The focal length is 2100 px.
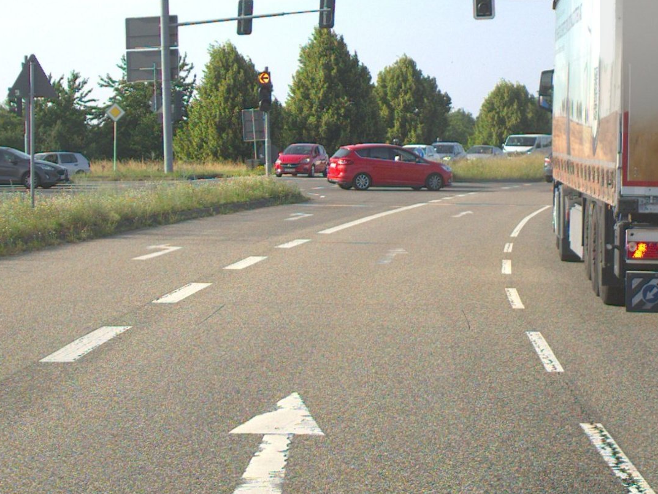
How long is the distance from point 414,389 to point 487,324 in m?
5.18

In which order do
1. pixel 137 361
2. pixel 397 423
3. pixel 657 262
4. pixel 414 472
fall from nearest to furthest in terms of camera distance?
pixel 414 472, pixel 397 423, pixel 137 361, pixel 657 262

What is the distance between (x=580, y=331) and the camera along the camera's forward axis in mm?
18271

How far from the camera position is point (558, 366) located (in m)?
15.2

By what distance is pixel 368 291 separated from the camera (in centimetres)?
2312

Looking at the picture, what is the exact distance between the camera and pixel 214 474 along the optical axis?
10016mm

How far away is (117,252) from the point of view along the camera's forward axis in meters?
30.5

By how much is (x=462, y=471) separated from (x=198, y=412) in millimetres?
2564

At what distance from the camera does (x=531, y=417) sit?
12210 millimetres

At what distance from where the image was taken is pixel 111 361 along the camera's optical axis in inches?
595

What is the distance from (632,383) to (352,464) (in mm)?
4176

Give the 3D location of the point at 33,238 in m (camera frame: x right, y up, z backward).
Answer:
(-4.34, 0.13, -30.87)

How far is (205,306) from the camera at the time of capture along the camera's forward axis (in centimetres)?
2054

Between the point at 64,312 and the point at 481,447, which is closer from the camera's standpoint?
the point at 481,447

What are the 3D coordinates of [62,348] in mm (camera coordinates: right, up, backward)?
(-2057, -776, -16255)

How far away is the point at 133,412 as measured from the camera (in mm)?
12237

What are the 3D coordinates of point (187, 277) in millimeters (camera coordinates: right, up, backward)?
(-1679, -361, -24969)

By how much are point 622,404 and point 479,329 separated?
5.33m

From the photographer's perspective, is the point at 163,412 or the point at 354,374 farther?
the point at 354,374

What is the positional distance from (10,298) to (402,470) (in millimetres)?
11483

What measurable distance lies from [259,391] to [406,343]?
364 centimetres

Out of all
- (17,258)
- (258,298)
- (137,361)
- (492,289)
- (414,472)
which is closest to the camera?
(414,472)

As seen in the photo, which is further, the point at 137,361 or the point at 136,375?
the point at 137,361
